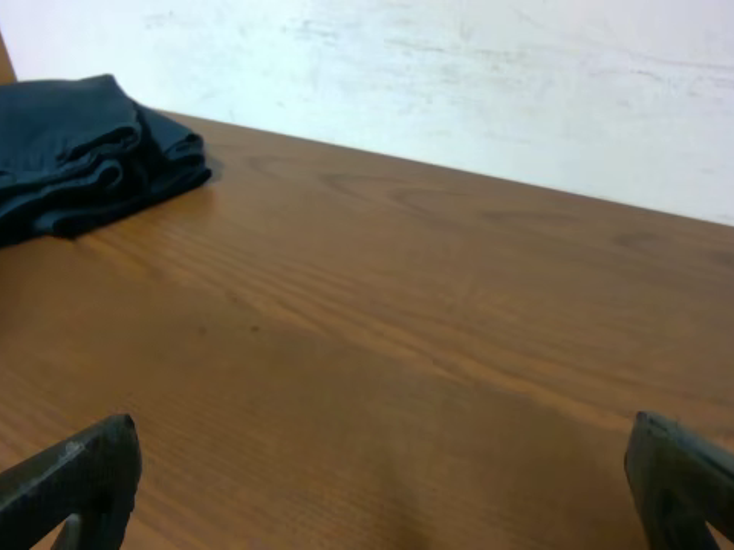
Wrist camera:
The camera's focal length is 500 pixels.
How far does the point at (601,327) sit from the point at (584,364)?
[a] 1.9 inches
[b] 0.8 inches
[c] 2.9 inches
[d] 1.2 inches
a
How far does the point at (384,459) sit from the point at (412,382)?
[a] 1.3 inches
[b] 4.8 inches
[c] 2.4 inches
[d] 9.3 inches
c
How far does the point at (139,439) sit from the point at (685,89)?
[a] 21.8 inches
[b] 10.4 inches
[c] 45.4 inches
a
